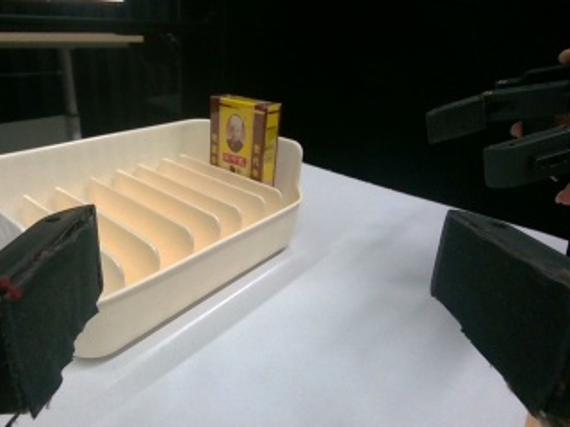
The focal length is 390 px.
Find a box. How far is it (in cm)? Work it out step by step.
Location: (246, 120)
Edges: (240, 172), (246, 98)
Size in the image = √((246 - 240)² + (172 - 98)²) = 74 px
Real size ≈ 6.3 cm
Distance from the camera = focal length · real size / size in the image = 390 · 6.3 / 74 = 33.2 cm
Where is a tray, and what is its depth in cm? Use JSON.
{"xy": [196, 223], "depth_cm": 27.1}
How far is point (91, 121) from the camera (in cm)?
233.2
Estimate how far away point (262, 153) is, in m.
0.320
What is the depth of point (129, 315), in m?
0.219
